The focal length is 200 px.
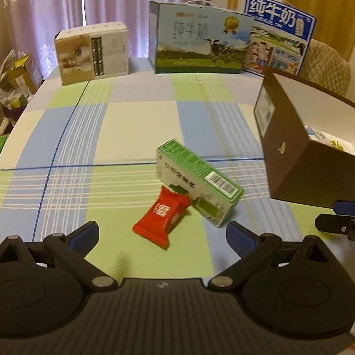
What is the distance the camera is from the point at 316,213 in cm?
27.5

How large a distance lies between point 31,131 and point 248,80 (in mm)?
587

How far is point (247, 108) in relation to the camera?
0.437 meters

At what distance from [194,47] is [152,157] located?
0.356 meters

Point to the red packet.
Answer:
(162, 218)

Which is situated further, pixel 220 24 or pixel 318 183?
pixel 220 24

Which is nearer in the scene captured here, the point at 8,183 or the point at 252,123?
the point at 8,183

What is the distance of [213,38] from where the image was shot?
1.464 ft

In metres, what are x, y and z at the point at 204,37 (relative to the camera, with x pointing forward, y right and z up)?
(0.441, 0.077, 0.366)

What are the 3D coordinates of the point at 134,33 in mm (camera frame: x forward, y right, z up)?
(1140, -280, 999)

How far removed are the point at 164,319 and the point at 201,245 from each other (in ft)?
0.639

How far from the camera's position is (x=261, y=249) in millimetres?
83

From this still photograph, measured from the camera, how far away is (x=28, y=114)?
349mm

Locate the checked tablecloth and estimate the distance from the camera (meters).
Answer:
[73, 153], 0.298 meters

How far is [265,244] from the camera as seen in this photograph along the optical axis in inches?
3.40

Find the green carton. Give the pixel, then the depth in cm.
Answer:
(197, 183), 23.0 cm

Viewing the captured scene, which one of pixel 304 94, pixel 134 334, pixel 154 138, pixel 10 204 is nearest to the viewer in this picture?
pixel 134 334

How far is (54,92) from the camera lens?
40.6cm

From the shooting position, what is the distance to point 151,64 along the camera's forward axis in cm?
53.1

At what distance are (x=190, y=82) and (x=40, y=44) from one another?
4.316 ft
